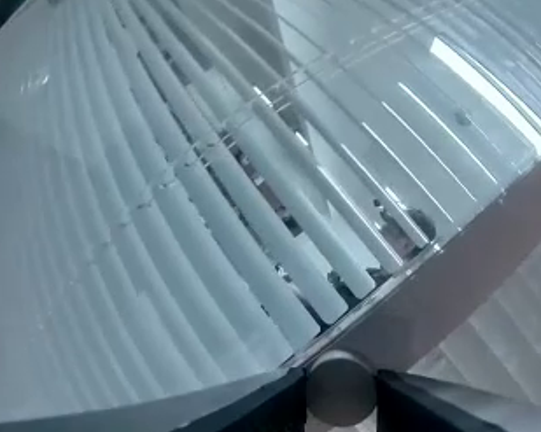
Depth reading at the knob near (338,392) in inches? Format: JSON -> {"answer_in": 3.7}
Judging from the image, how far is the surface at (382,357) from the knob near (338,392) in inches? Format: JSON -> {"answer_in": 1.0}
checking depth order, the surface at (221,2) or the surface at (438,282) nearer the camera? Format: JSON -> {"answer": "surface at (438,282)"}
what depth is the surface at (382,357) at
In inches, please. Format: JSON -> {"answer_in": 3.6}
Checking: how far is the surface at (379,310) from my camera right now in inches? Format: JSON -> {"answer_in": 3.9}
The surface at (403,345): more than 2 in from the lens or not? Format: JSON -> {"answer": true}
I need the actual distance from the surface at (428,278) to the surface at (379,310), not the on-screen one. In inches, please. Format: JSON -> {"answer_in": 1.0}
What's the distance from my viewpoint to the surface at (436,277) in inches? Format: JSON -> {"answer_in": 3.7}
